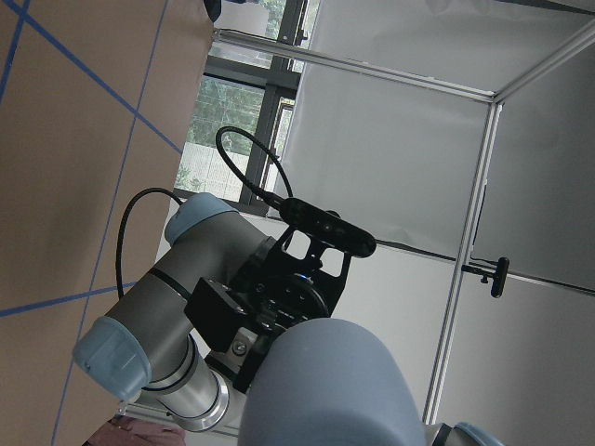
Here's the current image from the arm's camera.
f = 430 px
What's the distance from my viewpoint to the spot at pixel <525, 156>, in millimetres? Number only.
2608
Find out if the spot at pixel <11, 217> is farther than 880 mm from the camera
No
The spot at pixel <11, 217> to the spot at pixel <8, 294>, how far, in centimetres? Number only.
11.9
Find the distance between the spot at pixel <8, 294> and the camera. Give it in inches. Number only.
24.9
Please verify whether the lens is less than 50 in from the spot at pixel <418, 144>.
No
